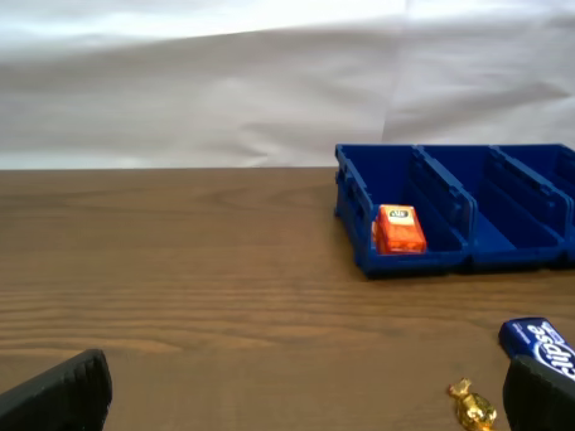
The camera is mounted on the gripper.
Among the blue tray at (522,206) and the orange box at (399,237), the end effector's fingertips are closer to the orange box.
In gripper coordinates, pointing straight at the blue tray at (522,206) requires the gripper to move down.
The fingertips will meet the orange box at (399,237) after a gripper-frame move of 0.077 m right, 0.107 m down and 0.278 m forward.
